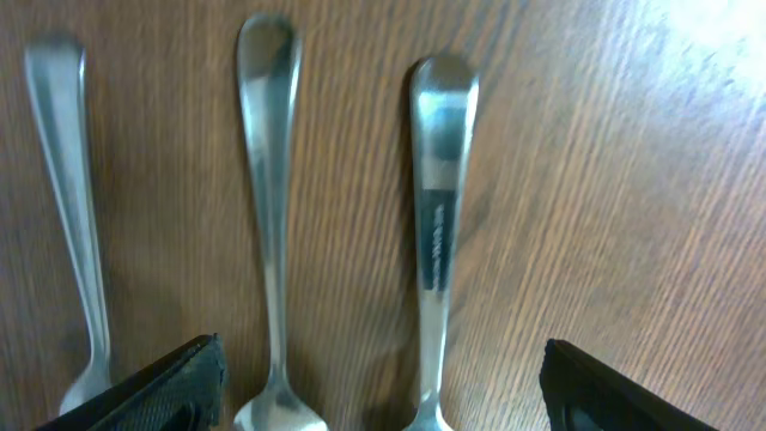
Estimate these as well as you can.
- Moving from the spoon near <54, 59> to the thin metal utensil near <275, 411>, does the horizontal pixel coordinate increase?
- yes
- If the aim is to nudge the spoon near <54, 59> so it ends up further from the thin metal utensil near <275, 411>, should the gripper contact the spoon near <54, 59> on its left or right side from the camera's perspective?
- right
